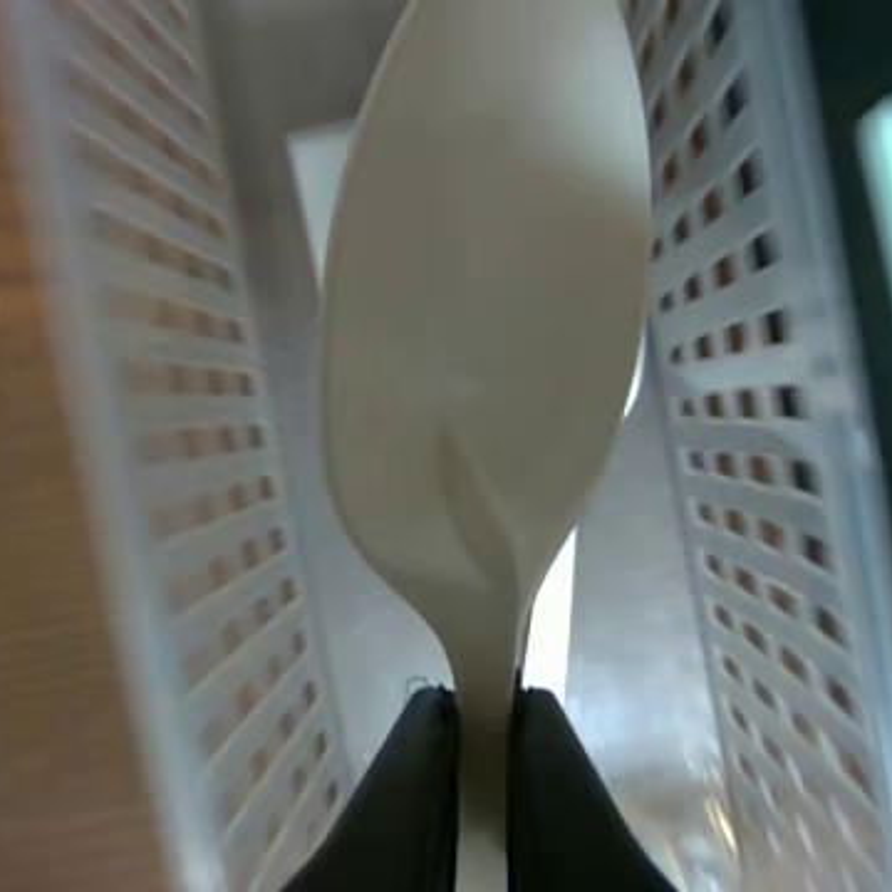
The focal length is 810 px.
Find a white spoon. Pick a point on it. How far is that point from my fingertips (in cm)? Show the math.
Where the fingertips would meet: at (463, 731), depth ~ 9.5 cm
White spoon: at (484, 286), depth ~ 7.9 cm
Ahead = object depth - fingertip depth = 7.9 - 9.5 = -1.6 cm
Right of the fingertips ~ 0.2 cm
Down from the fingertips ~ -4.9 cm
Straight-line distance = sqrt(ahead**2 + right**2 + down**2) = sqrt((-1.6)**2 + 0.2**2 + (-4.9)**2) = 5.2 cm
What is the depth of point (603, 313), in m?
0.079
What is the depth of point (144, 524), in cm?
13.7
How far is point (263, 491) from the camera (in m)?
0.202
